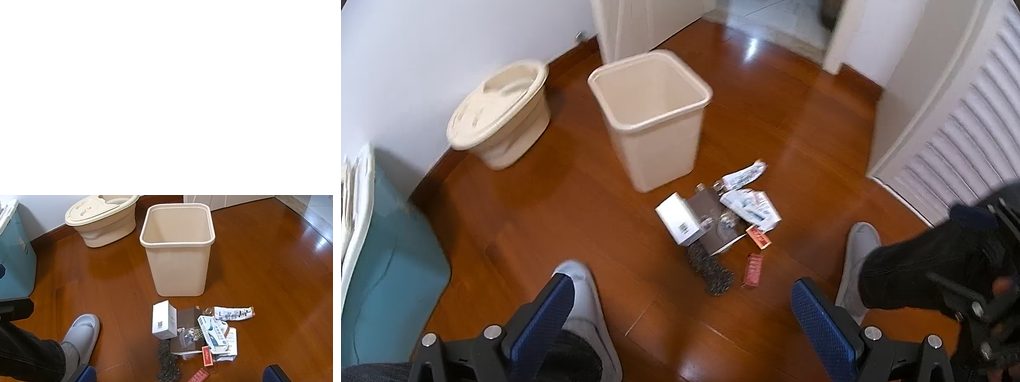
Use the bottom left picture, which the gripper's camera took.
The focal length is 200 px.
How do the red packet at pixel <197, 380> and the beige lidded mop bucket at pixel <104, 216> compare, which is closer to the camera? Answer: red packet
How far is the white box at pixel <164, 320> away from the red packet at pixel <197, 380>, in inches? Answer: 8
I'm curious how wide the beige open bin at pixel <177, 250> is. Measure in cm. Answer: 18
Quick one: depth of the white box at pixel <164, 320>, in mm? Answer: 565
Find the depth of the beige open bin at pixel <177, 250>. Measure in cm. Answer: 52
